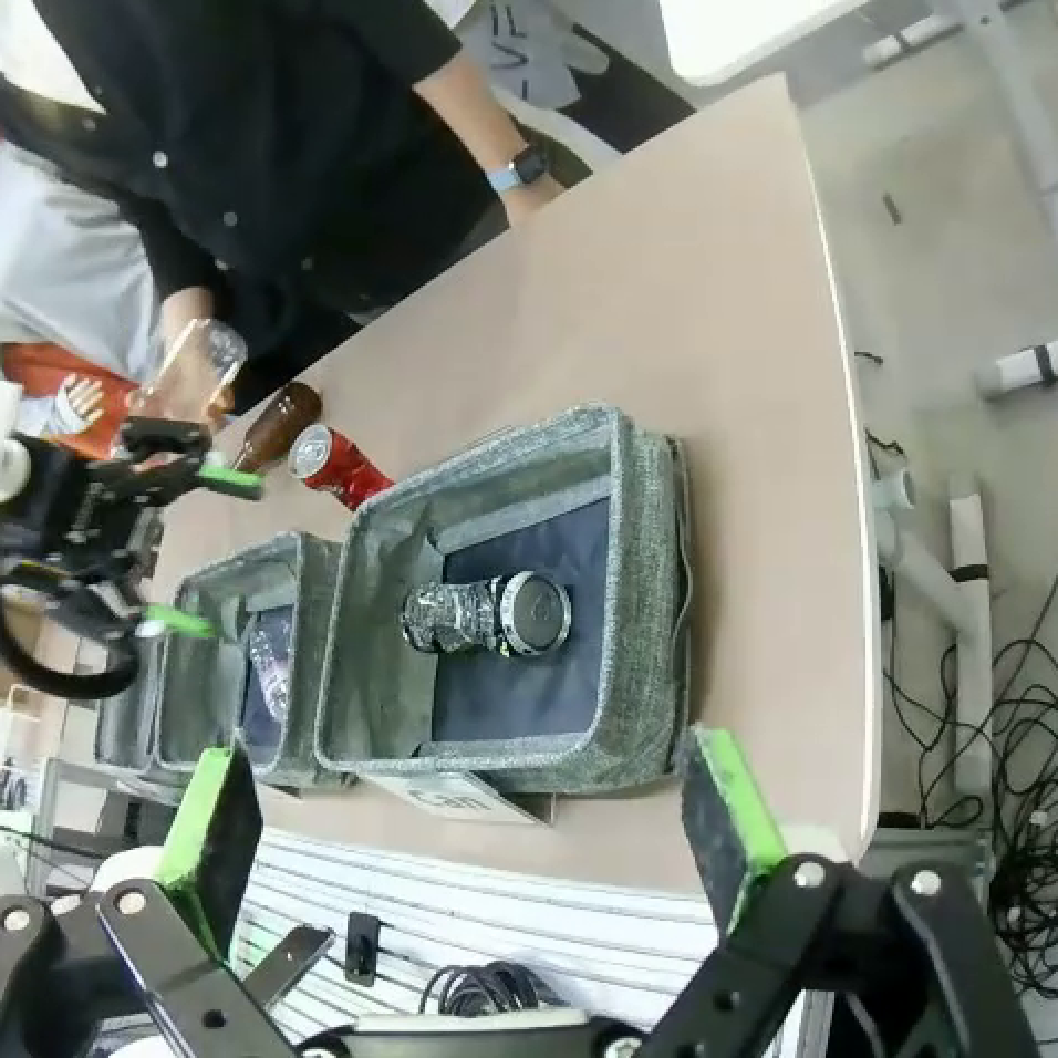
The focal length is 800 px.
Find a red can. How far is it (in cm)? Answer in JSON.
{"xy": [330, 465], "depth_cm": 67.2}
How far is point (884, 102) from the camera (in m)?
1.381
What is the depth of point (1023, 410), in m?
1.039
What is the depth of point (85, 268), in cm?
124.8
